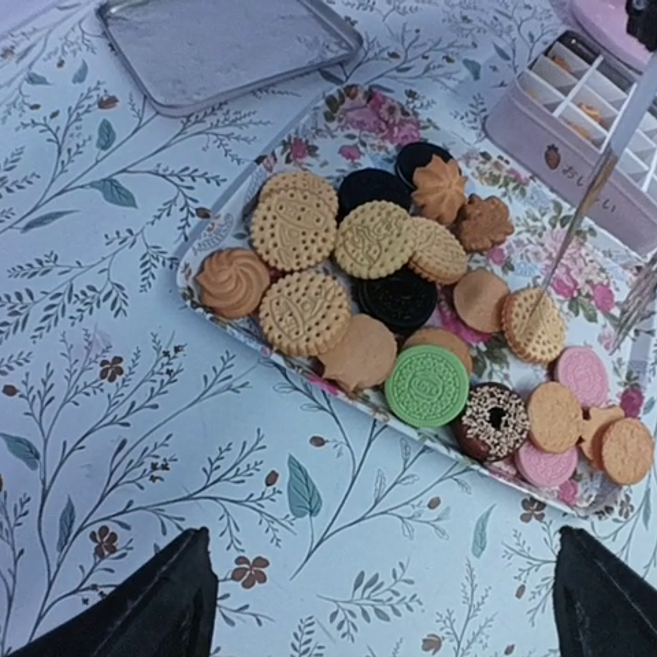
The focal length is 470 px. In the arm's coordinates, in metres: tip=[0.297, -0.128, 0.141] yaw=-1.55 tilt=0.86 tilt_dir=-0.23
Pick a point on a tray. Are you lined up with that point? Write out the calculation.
Tray: pixel (357, 129)
Where the gripper would land, going straight down: (310, 524)
Gap right in the picture ≈ 0.020 m
Gap up in the picture ≈ 0.260 m
Picture right, in the arm's axes = (cos(yaw), sin(yaw)) = (cos(-1.55), sin(-1.55)) = (0.021, -1.000)
Picture up, in the arm's axes = (-sin(yaw), cos(yaw)) = (1.000, 0.021)
Move = gap right × picture right + gap up × picture up = 0.020 × (0.021, -1.000) + 0.260 × (1.000, 0.021) = (0.260, -0.015) m
New position = tip + move = (0.297, -0.128) + (0.260, -0.015) = (0.557, -0.143) m
Distance to move = √(0.260² + (-0.015)²) = 0.260 m
Lined up (within 0.02 m)? 0.260 ≥ 0.02, so no
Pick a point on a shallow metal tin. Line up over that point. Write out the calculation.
Shallow metal tin: pixel (193, 55)
Where the gripper would land, going straight down: (310, 524)
Gap right in the picture ≈ -0.115 m
Gap up in the picture ≈ 0.324 m
Picture right, in the arm's axes = (cos(yaw), sin(yaw)) = (cos(-1.55), sin(-1.55)) = (0.021, -1.000)
Picture up, in the arm's axes = (-sin(yaw), cos(yaw)) = (1.000, 0.021)
Move = gap right × picture right + gap up × picture up = -0.115 × (0.021, -1.000) + 0.324 × (1.000, 0.021) = (0.322, 0.122) m
New position = tip + move = (0.297, -0.128) + (0.322, 0.122) = (0.619, -0.006) m
Distance to move = √(0.322² + 0.122²) = 0.344 m
Lined up before moving (within 0.02 m)? 0.344 ≥ 0.02, so no
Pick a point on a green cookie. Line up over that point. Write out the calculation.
Green cookie: pixel (429, 383)
Where the gripper would land, going straight down: (310, 524)
Gap right in the picture ≈ 0.058 m
Gap up in the picture ≈ 0.072 m
Picture right, in the arm's axes = (cos(yaw), sin(yaw)) = (cos(-1.55), sin(-1.55)) = (0.021, -1.000)
Picture up, in the arm's axes = (-sin(yaw), cos(yaw)) = (1.000, 0.021)
Move = gap right × picture right + gap up × picture up = 0.058 × (0.021, -1.000) + 0.072 × (1.000, 0.021) = (0.073, -0.056) m
New position = tip + move = (0.297, -0.128) + (0.073, -0.056) = (0.370, -0.184) m
Distance to move = √(0.073² + (-0.056)²) = 0.092 m
Lined up before moving (within 0.02 m)? 0.092 ≥ 0.02, so no
